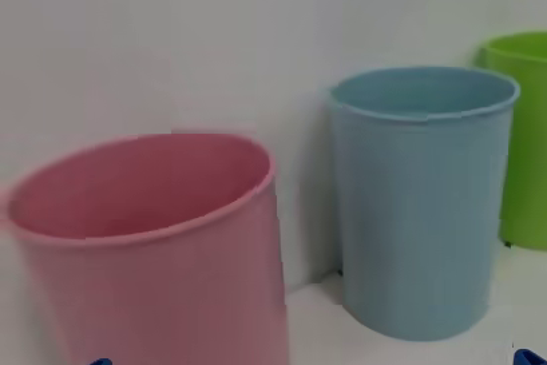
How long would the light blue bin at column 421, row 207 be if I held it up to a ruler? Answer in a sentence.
The longest side of the light blue bin at column 421, row 207 is approximately 269 mm.
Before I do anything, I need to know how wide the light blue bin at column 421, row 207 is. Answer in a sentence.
The width of the light blue bin at column 421, row 207 is 145 mm.
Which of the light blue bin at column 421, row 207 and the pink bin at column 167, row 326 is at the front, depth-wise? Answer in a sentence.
Comparing the light blue bin at column 421, row 207 with the pink bin at column 167, row 326, the nearer to the camera is the pink bin.
